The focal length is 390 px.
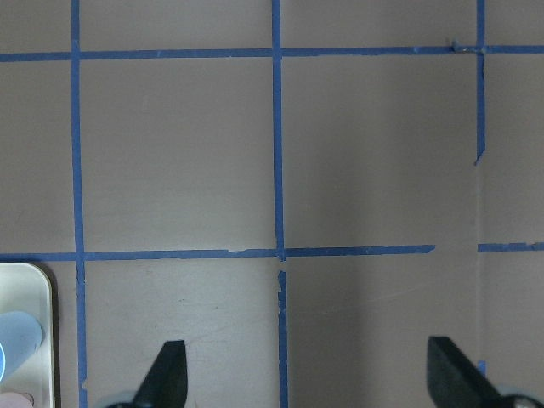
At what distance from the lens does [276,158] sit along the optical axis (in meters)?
0.471

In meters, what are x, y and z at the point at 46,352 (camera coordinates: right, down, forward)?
(-0.270, 0.174, 0.465)

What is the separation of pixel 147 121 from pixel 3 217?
0.206m

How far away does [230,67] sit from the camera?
1.539ft

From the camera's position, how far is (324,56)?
47.0 cm

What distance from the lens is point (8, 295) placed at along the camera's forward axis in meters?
0.467

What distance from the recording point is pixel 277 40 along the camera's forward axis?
1.541 ft

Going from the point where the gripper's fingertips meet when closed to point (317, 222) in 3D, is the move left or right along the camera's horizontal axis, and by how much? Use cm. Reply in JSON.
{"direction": "right", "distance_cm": 3.9}

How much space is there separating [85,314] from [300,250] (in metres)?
0.269

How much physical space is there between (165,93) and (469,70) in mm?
365

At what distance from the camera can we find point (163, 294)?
18.58 inches

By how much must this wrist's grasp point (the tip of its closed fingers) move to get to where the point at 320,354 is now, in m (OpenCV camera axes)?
(0.042, 0.122, 0.314)

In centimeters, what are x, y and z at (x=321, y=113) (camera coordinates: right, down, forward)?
(5.7, -11.0, 47.1)

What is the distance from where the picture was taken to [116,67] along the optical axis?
1.535ft

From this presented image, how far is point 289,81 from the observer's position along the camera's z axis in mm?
470

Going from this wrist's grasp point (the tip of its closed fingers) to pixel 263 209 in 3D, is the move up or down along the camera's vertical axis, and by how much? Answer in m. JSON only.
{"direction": "up", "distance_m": 0.053}

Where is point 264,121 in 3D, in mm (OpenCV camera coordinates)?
(-12, -101, 471)

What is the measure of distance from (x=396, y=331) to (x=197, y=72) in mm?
391

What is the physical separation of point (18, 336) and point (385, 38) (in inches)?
20.93

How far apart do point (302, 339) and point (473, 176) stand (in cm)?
28.5

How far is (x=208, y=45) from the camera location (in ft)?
1.538

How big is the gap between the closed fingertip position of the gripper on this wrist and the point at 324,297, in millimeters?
321
